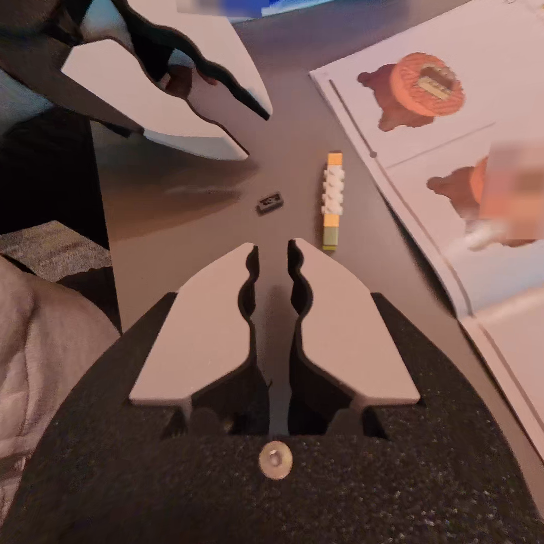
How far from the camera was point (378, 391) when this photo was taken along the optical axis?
0.064 m

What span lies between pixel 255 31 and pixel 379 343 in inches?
10.51

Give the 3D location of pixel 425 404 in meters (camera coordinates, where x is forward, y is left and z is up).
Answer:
(0.062, -0.034, -0.030)

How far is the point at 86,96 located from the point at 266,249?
0.118 m

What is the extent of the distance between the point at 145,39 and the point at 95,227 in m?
0.270

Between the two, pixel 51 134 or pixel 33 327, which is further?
pixel 51 134

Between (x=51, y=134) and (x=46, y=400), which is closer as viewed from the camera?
(x=46, y=400)

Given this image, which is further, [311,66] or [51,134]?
[51,134]

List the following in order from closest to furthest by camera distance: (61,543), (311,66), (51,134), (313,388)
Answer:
1. (61,543)
2. (313,388)
3. (311,66)
4. (51,134)

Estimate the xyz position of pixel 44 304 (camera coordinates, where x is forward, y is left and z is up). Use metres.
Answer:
(0.191, 0.152, -0.022)

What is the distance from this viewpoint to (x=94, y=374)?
0.228 feet

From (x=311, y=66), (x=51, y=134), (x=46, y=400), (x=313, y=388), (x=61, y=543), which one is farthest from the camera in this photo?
(x=51, y=134)

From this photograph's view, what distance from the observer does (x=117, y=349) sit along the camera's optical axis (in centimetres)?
7.6

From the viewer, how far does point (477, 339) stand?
5.58 inches

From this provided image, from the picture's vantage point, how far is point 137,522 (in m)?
0.043

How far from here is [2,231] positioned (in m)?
0.283

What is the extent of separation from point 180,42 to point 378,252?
0.506 feet

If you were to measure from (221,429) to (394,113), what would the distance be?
210 millimetres

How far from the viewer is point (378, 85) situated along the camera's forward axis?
7.55 inches

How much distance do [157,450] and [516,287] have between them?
0.176m

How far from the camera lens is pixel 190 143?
153 mm

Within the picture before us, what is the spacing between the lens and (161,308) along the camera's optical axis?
88 mm

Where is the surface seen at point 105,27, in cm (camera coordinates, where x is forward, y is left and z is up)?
(14.7, 8.7, 12.8)
